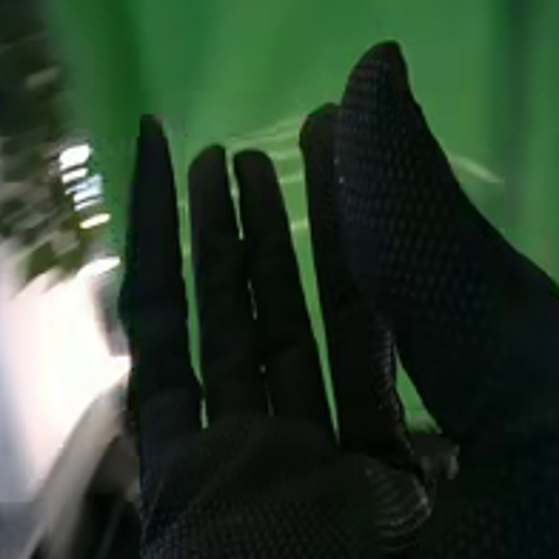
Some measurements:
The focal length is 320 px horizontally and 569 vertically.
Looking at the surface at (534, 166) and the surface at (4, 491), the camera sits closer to the surface at (534, 166).
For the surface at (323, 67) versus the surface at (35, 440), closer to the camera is the surface at (323, 67).
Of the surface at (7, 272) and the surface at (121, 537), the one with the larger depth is the surface at (121, 537).
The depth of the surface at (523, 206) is 1.19 m.
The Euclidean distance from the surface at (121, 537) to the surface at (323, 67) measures 2.81 m.
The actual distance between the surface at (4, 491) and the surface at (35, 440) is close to 0.30 m.
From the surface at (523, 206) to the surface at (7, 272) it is 3.16 m.
